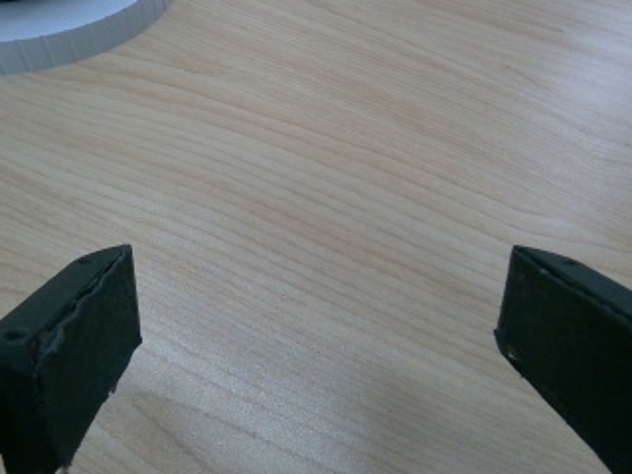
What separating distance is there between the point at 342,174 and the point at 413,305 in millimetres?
59

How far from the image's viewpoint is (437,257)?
156mm

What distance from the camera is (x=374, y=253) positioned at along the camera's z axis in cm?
15.3

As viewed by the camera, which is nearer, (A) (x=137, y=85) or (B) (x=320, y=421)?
(B) (x=320, y=421)

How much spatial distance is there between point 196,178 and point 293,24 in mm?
117

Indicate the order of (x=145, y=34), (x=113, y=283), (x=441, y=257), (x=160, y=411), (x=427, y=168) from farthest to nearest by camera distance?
1. (x=145, y=34)
2. (x=427, y=168)
3. (x=441, y=257)
4. (x=160, y=411)
5. (x=113, y=283)

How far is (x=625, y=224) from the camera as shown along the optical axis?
7.02 inches

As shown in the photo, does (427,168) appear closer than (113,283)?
No

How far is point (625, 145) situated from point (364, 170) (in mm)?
127

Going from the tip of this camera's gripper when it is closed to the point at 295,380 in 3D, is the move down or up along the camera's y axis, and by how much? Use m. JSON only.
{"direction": "down", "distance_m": 0.035}

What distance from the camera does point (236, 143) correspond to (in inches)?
6.80

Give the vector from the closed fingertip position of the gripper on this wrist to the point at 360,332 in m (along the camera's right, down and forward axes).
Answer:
(0.014, 0.023, 0.022)

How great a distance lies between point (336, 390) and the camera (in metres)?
0.12

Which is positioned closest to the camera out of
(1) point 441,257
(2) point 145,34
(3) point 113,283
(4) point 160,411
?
(3) point 113,283

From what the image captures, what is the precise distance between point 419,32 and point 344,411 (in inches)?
8.05

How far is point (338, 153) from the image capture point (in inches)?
6.99

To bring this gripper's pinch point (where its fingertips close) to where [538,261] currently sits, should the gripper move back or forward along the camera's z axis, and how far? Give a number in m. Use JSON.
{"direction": "back", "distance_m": 0.032}

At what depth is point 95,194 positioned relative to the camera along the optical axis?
0.488ft

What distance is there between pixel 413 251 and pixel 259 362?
67mm

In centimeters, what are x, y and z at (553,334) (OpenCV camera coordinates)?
(4.2, 1.7, 7.9)

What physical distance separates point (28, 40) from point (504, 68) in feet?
0.74

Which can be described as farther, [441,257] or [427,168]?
[427,168]

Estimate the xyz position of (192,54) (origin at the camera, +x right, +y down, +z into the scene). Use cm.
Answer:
(-5.9, -8.8, 20.1)

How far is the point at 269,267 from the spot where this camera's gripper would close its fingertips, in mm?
34

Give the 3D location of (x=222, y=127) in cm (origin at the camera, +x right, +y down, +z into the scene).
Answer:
(-3.9, -4.6, 17.6)

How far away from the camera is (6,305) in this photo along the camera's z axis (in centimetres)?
12.1

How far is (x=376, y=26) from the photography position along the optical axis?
236 mm
